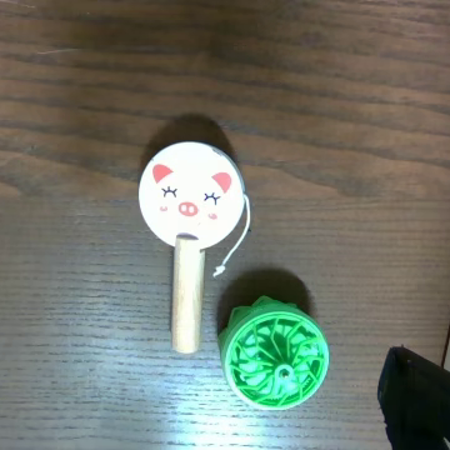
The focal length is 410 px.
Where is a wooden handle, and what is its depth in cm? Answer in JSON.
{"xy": [190, 255], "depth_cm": 19.1}
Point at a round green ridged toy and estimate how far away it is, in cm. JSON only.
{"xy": [273, 344], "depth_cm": 19.1}
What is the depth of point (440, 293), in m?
0.216
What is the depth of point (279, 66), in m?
0.199
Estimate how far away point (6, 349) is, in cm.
21.5
